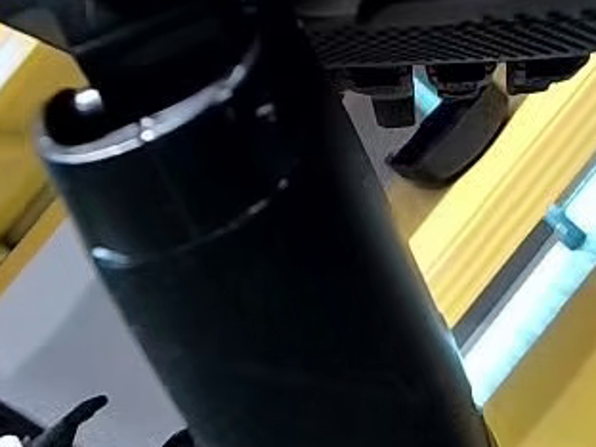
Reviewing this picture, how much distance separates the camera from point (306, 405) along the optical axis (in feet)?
0.210

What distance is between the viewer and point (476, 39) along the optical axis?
0.070 meters

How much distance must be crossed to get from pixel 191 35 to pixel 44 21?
0.59 inches

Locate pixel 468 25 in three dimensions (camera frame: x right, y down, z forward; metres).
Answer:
(0.020, -0.023, 0.065)

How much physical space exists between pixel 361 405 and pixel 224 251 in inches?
0.95

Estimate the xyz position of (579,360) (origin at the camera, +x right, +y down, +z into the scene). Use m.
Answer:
(0.407, 0.200, 0.787)

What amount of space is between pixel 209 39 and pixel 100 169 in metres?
0.016

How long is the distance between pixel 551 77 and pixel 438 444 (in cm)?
7.7

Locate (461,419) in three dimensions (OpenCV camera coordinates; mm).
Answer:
(21, 25, 72)

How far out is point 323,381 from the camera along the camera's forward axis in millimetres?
63

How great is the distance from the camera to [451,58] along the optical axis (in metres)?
0.079

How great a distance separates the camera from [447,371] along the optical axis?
0.230ft

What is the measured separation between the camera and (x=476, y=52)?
7.6cm

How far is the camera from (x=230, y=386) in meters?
0.064

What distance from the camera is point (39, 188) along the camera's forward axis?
822 mm

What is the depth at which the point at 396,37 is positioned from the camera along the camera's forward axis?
69mm

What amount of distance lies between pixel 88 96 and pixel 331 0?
2.6cm
